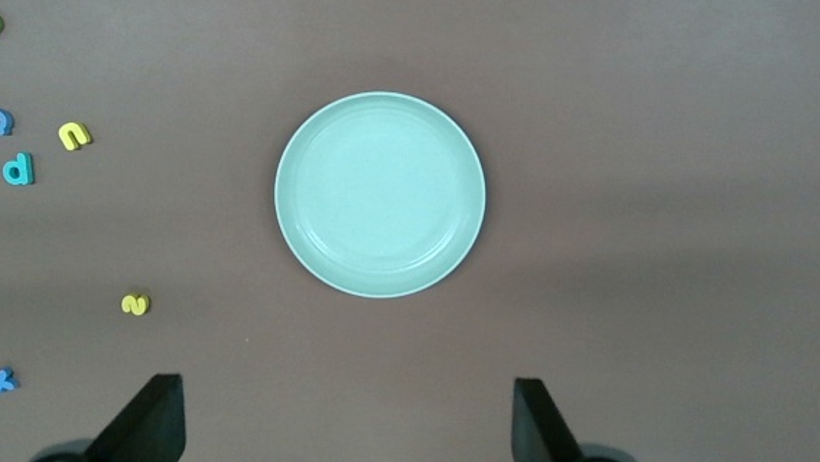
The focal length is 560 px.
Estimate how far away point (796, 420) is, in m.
0.585
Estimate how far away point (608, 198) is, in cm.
54.7
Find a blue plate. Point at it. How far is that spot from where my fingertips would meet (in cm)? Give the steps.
Where the fingertips would meet: pixel (353, 390), depth: about 16.4 cm
Blue plate: pixel (378, 184), depth: about 54.3 cm
Forward = object depth - fingertip depth = 54.3 - 16.4 = 37.9 cm
Right of the fingertips: about 0.0 cm
Down from the fingertips: about -6.3 cm
Total distance = sqrt(forward^2 + right^2 + down^2) = sqrt(37.9^2 + 0.0^2 + (-6.3)^2) = 38.4 cm
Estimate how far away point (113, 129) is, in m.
0.547
